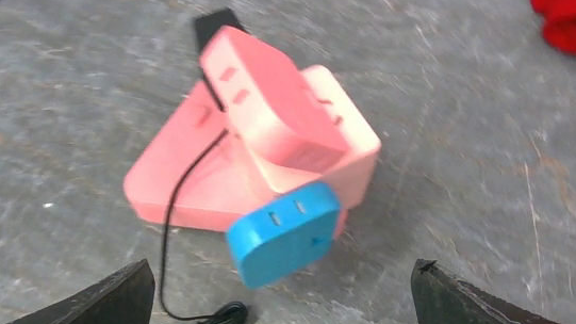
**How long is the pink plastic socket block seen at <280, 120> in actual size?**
7.1 centimeters

